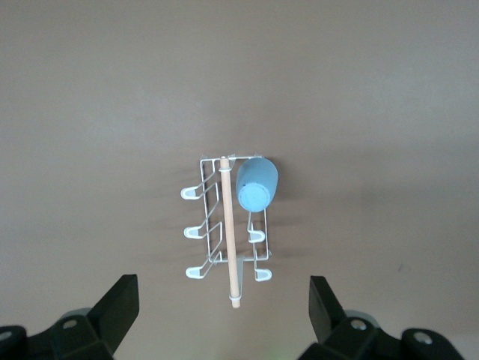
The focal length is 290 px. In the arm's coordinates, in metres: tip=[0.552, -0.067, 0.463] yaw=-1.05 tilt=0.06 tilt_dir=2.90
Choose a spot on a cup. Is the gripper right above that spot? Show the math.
Cup: pixel (256, 187)
Spot straight below the gripper: (243, 197)
Error right in the picture ≈ 0.021 m
Error up in the picture ≈ 0.017 m
Picture right, in the arm's axes = (cos(yaw), sin(yaw)) = (cos(-1.05), sin(-1.05)) = (0.498, -0.867)
Picture up, in the arm's axes = (-sin(yaw), cos(yaw)) = (0.867, 0.498)
Move = error right × picture right + error up × picture up = 0.021 × (0.498, -0.867) + 0.017 × (0.867, 0.498) = (0.025, -0.010) m
New position = tip + move = (0.552, -0.067) + (0.025, -0.010) = (0.577, -0.077) m
Length of the move = √(0.025² + (-0.010)²) = 0.027 m
Lined up (within 0.02 m)? 0.027 ≥ 0.02, so no
